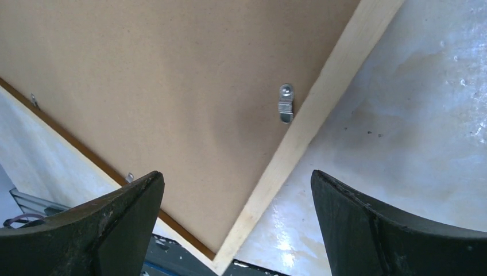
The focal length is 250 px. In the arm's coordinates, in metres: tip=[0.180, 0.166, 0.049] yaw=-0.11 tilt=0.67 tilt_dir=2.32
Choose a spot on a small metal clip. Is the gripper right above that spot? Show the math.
Small metal clip: at (286, 90)
Where the gripper would land: (263, 149)
Error right in the image ≈ 0.014 m
Error up in the image ≈ 0.045 m
Image right, in the arm's axes = (cos(yaw), sin(yaw)) = (cos(-0.11), sin(-0.11)) = (0.994, -0.110)
Image up, in the arm's axes = (-sin(yaw), cos(yaw)) = (0.110, 0.994)
Move = error right × image right + error up × image up = 0.014 × (0.994, -0.110) + 0.045 × (0.110, 0.994) = (0.019, 0.043) m
Target = tip + move = (0.180, 0.166) + (0.019, 0.043) = (0.199, 0.209) m
Length of the move = √(0.019² + 0.043²) = 0.047 m
Lined up (within 0.02 m)? 0.047 ≥ 0.02, so no
